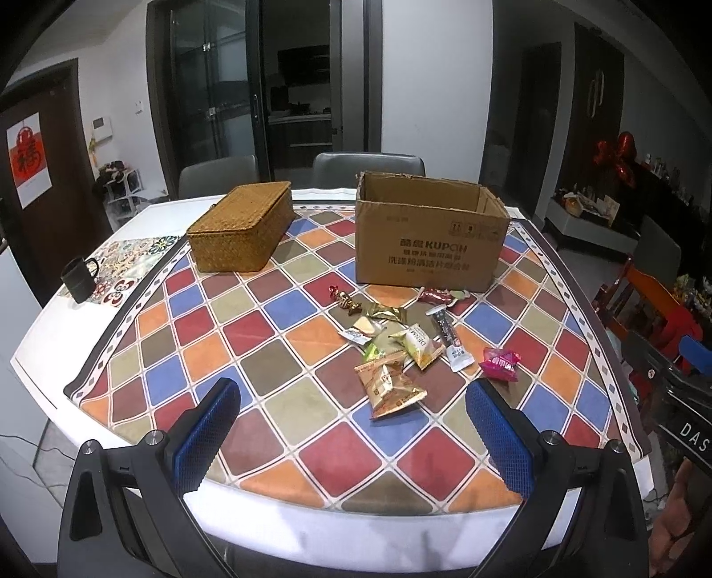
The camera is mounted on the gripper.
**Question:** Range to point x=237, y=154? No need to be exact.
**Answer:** about 60 in

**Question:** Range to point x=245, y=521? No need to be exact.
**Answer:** about 8 in

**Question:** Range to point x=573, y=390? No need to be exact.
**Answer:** about 11 in

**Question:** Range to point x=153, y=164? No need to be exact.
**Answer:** about 57 in

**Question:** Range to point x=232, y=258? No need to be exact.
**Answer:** about 19 in

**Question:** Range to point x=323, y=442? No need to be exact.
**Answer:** about 11 in

